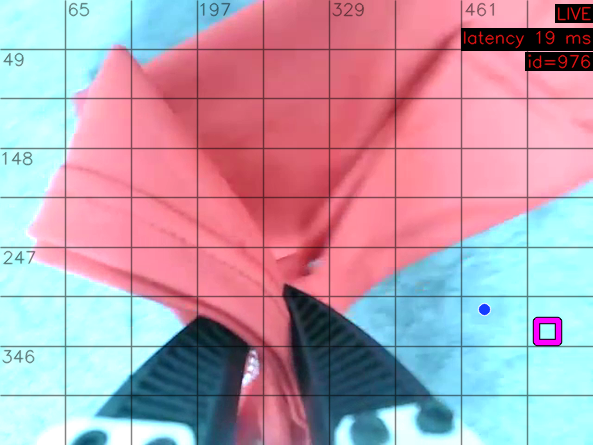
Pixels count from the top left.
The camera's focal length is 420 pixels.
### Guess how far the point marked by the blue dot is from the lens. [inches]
8.5 inches.

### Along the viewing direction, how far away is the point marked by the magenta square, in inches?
8.6 inches.

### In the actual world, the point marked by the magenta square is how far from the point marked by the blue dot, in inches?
1.4 inches.

